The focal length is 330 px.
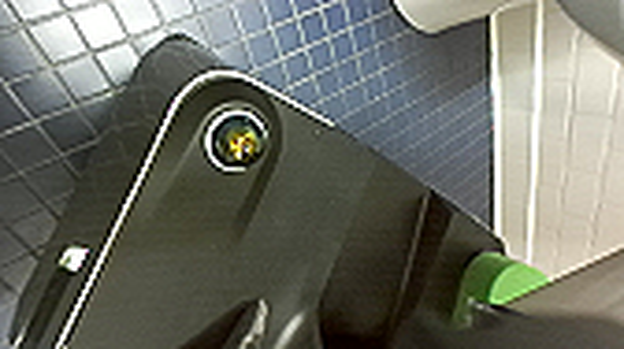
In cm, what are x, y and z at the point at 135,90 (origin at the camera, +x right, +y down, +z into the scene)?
(-16.8, -9.1, 32.5)

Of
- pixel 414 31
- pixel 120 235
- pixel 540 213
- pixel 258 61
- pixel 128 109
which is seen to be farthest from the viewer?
pixel 540 213

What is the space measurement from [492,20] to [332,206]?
2.427 feet

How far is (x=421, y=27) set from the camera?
0.663m

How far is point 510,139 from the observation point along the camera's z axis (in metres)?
0.916

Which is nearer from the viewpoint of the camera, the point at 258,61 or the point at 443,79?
the point at 258,61

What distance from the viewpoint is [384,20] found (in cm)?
63.2

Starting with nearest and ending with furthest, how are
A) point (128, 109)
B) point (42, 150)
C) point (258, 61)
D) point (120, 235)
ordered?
1. point (120, 235)
2. point (128, 109)
3. point (42, 150)
4. point (258, 61)

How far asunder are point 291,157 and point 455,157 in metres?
0.696

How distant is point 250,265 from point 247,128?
130 millimetres

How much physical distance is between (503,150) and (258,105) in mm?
907

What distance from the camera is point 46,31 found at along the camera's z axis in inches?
15.66

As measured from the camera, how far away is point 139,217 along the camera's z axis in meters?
0.249

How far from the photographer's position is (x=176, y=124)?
0.250 m

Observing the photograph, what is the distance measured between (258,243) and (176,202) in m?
0.087

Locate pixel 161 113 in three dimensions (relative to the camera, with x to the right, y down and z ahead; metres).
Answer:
(-0.111, -0.054, 0.253)

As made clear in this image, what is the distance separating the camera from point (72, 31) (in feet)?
1.346

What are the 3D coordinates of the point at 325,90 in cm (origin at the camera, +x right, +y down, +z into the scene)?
(3.2, -17.1, 61.2)

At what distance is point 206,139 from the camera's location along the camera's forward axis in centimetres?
25.8

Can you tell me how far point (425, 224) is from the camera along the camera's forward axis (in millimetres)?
512

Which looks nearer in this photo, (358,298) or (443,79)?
(358,298)

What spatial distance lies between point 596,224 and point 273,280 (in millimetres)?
870

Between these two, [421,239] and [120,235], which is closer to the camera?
[120,235]
